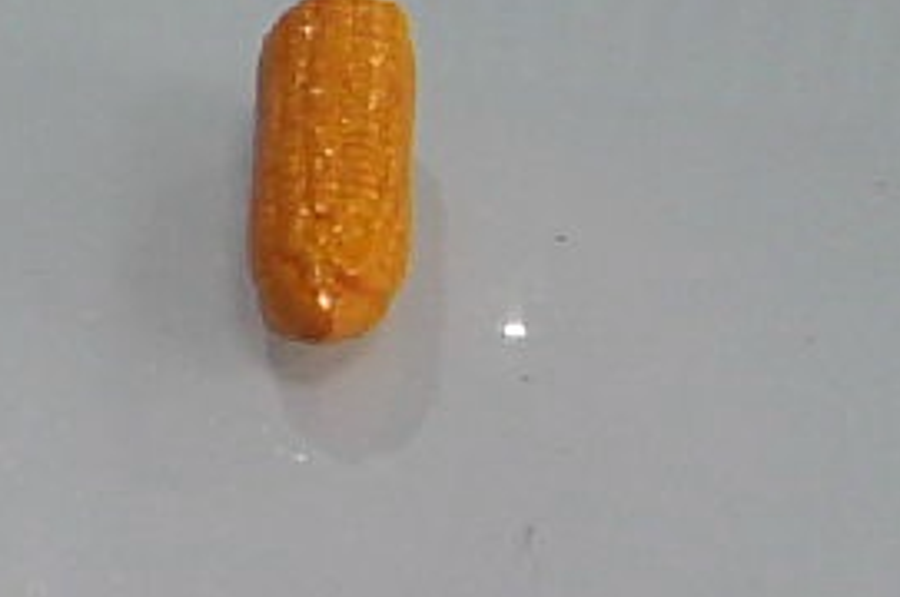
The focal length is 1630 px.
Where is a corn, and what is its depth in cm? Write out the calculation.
Pixel: (337, 61)
Edges: (255, 165), (411, 169)
Span in pixels = √((411 − 255)² + (169 − 165)²) = 156 px
True span ≈ 3.9 cm
Depth = focal length × true span ÷ span in pixels = 1630 × 3.9 ÷ 156 = 40.8 cm
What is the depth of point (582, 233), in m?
0.440
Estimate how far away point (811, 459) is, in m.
0.367
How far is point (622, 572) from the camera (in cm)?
33.7
